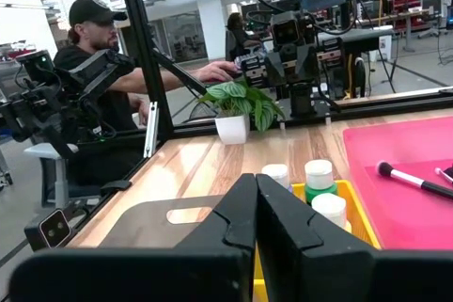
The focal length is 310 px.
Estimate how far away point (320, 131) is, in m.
0.687
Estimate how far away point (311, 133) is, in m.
0.690
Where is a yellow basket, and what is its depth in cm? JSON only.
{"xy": [354, 204], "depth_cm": 32.1}
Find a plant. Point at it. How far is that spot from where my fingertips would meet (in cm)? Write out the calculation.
Where the fingertips would meet: at (256, 185), depth: about 10.9 cm
Plant: at (240, 100), depth: about 65.0 cm
Forward = object depth - fingertip depth = 65.0 - 10.9 = 54.1 cm
Right of the fingertips: about 1.7 cm
Down from the fingertips: about -8.9 cm
Straight-line distance = sqrt(forward^2 + right^2 + down^2) = sqrt(54.1^2 + 1.7^2 + (-8.9)^2) = 54.9 cm
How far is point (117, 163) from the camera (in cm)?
89.6
